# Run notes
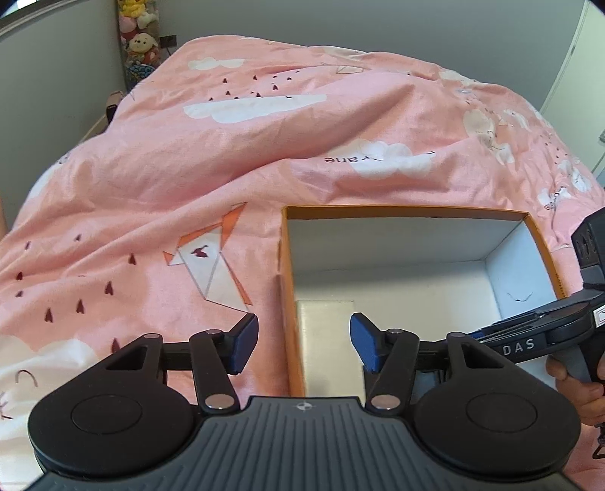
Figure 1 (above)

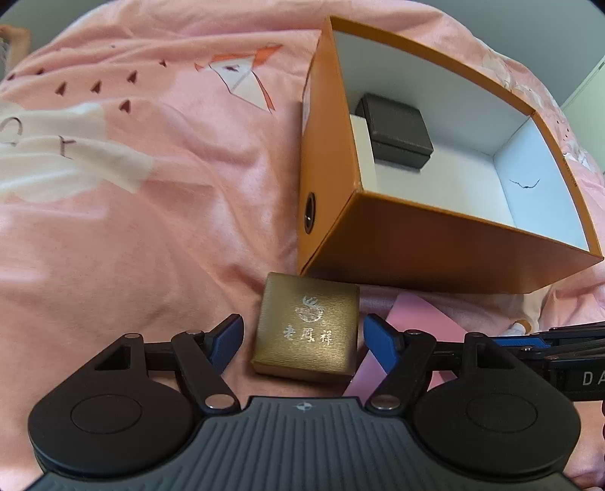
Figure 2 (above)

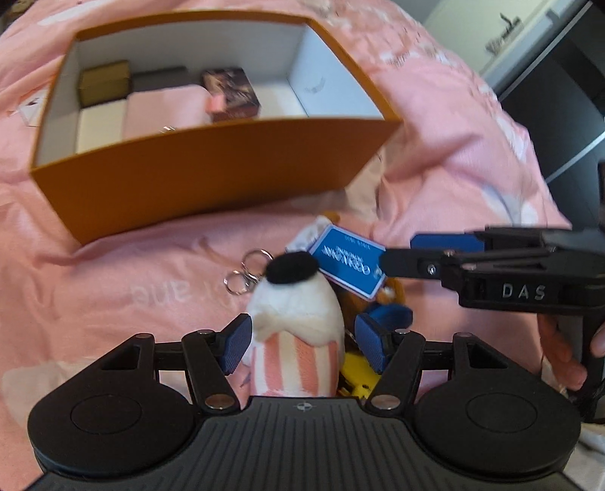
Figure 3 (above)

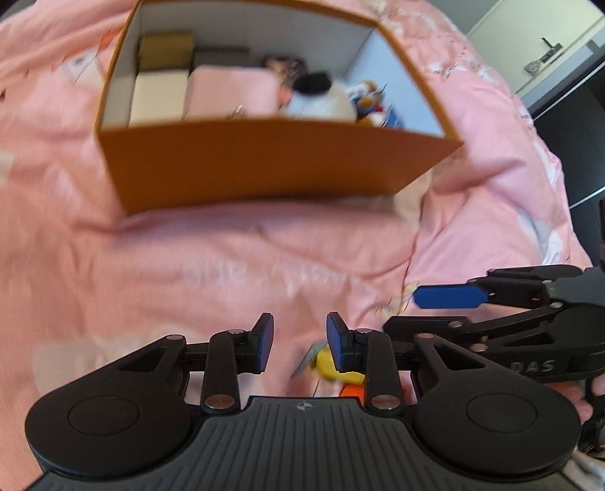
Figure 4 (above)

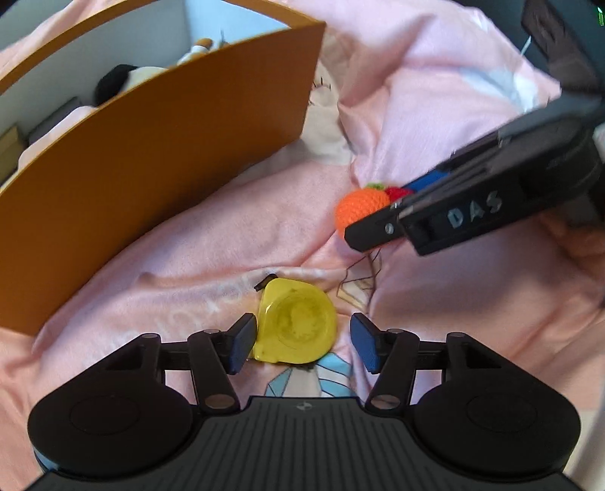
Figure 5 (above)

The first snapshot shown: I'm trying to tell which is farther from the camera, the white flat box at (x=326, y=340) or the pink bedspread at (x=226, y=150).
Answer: pink bedspread
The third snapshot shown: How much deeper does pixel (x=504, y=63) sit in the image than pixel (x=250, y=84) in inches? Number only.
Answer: 38.6
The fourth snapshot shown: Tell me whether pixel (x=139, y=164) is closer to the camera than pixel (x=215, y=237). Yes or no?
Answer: yes
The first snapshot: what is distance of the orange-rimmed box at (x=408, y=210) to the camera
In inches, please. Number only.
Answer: 9.7
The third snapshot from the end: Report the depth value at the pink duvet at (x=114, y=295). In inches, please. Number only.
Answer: 7.2
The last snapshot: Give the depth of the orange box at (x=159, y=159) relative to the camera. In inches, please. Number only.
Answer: 5.6
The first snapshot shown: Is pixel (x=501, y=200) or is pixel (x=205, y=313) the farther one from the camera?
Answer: pixel (x=501, y=200)
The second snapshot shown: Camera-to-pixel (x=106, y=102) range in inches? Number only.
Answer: 6.5
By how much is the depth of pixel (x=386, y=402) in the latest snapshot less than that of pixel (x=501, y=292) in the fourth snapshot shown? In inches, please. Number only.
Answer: 4.1
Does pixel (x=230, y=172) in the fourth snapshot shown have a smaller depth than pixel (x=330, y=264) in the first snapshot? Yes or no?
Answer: yes
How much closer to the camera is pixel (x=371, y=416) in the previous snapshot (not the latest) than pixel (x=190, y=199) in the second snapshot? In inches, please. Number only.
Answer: 5.2
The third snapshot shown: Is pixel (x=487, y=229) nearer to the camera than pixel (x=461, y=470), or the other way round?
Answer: pixel (x=461, y=470)
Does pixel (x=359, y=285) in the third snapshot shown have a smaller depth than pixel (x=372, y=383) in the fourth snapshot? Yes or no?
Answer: no
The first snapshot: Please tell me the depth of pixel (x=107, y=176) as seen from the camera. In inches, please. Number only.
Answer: 11.4
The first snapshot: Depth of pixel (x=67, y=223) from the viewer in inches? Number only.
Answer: 10.3
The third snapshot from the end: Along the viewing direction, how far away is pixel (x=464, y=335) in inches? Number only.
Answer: 3.5
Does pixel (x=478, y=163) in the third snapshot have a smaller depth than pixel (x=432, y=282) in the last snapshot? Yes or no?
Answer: no
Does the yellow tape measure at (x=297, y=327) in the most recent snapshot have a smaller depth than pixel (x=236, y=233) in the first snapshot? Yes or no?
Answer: yes
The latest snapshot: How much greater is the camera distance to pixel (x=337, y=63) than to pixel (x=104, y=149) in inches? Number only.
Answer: 5.7
